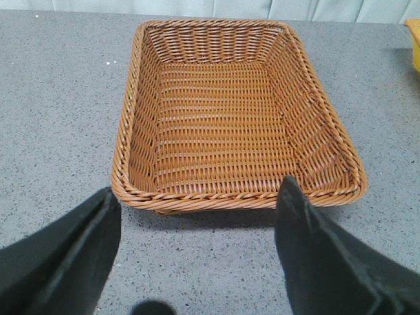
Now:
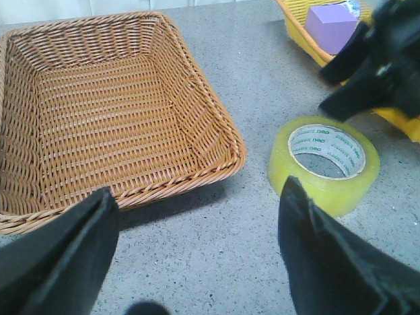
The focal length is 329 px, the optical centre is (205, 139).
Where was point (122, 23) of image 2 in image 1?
[246, 29]
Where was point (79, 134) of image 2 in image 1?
[192, 127]
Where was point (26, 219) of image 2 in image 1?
[153, 196]
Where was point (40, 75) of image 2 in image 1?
[163, 66]
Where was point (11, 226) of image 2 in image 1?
[139, 200]
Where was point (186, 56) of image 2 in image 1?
[308, 70]
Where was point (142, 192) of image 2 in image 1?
[256, 197]
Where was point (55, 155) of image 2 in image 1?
[170, 143]
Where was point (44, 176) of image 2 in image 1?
[159, 160]
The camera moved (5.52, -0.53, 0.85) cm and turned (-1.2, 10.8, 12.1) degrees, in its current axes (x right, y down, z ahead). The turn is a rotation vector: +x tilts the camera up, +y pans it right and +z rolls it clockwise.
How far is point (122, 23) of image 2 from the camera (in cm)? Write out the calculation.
In image 1: (246, 29)
Lens distortion: small
With the camera's turn undone = (246, 29) rotated by (1.2, -10.8, -12.1) degrees = (159, 22)
Parallax in x = 159 - 122 = 37 px
Pixels from centre = 159 - 205 = -46 px
Depth = (focal length × move right - pixels from centre × move ahead) / parallax = (329 × 5.52 - (-46) × 0.85) / 37 = (1816.08 - (-39.1)) / 37 = 1855.18 / 37 = 50.1 cm
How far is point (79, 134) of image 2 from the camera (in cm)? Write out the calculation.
In image 1: (192, 127)
Lens distortion: small
With the camera's turn undone = (192, 127) rotated by (1.2, -10.8, -12.1) degrees = (126, 129)
Parallax in x = 126 - 79 = 47 px
Pixels from centre = 126 - 205 = -79 px
Depth = (focal length × move right - pixels from centre × move ahead) / parallax = (329 × 5.52 - (-79) × 0.85) / 47 = (1816.08 - (-67.15)) / 47 = 1883.23 / 47 = 40.1 cm
